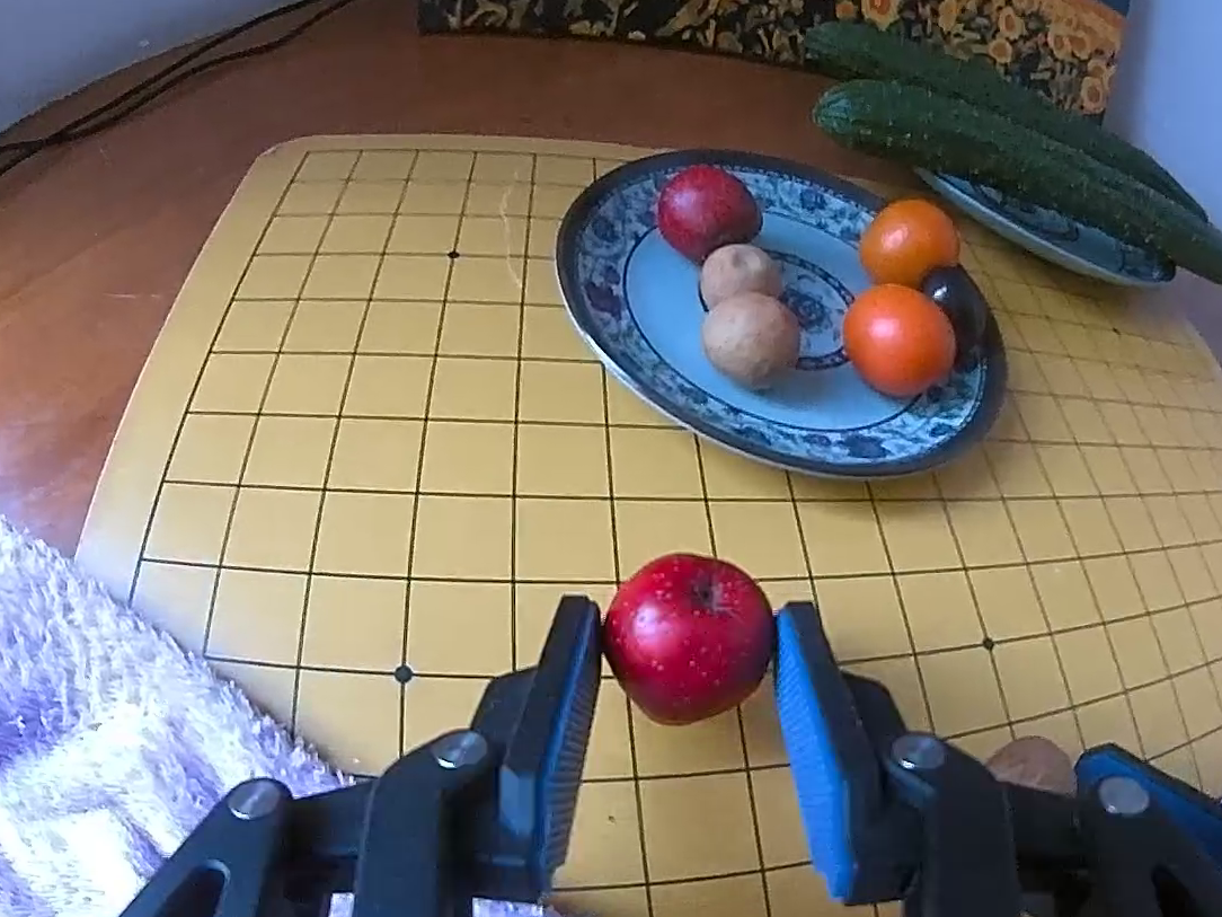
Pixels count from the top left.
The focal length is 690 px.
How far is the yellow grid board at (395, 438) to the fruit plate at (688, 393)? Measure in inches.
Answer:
3.0 inches
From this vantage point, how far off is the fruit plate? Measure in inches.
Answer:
7.2 inches
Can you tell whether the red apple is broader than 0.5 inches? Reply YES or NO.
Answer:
YES
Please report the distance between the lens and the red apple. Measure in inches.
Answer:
4.2 inches
